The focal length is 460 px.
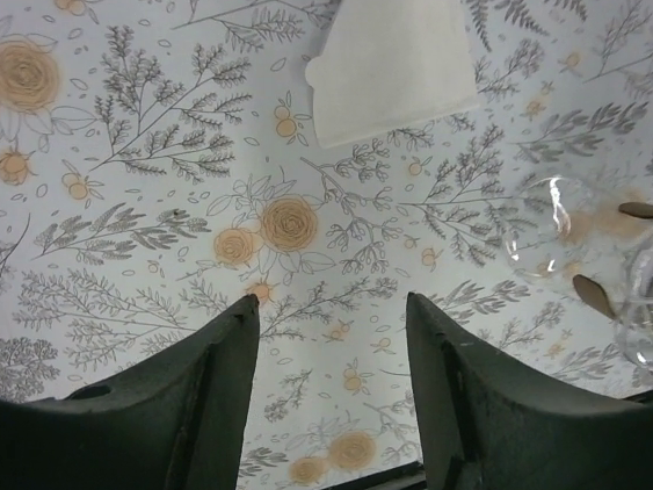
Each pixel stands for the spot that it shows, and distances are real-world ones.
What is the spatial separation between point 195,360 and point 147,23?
24.9cm

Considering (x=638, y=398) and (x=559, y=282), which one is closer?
(x=559, y=282)

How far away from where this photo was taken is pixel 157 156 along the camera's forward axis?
0.29 m

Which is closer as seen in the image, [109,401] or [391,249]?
[109,401]

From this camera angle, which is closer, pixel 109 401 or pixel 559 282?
pixel 109 401

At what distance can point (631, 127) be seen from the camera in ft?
1.09

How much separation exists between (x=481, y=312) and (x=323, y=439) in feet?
0.54

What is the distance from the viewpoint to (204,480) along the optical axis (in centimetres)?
8.8

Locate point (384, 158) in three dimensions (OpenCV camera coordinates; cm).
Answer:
(4.0, -6.0, 31.4)

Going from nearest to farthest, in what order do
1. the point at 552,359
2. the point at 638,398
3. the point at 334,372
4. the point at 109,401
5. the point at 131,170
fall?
the point at 109,401
the point at 131,170
the point at 334,372
the point at 552,359
the point at 638,398

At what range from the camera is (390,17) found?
0.29 meters

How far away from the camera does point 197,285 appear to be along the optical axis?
12.58 inches

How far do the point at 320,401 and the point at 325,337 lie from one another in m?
0.06

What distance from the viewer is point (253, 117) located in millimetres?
294

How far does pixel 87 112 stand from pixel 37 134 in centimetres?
3.3

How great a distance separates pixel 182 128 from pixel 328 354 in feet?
0.63

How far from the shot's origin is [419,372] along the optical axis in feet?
0.42

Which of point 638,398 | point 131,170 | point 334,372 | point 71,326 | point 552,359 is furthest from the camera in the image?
point 638,398

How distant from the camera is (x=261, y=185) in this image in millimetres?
307

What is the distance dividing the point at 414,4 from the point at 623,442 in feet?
0.99

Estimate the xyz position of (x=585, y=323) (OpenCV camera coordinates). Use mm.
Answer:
(219, 66, 377)

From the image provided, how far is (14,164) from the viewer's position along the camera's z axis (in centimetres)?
28.1

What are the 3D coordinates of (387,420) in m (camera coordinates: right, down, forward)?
(0.051, 0.146, 0.375)
